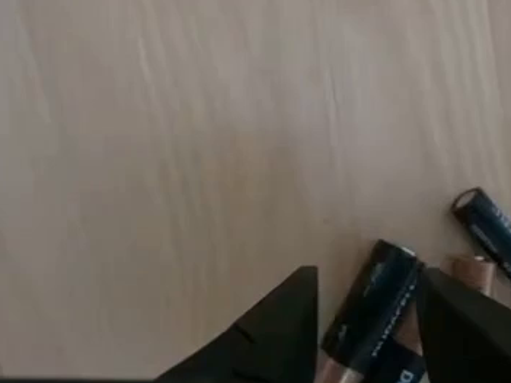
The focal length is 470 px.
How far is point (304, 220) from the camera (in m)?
0.123
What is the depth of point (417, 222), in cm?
12.8
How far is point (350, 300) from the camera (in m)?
0.122
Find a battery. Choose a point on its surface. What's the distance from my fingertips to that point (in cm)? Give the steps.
Where the fingertips would meet: at (372, 282), depth ≈ 10.9 cm
Battery: at (379, 297), depth ≈ 11.8 cm
Ahead = object depth - fingertip depth = 11.8 - 10.9 = 0.9 cm
Right of the fingertips ≈ 0.3 cm
Down from the fingertips ≈ 0.6 cm
Distance = √(ahead² + right² + down²) = √(0.9² + 0.3² + 0.6²) = 1.1 cm
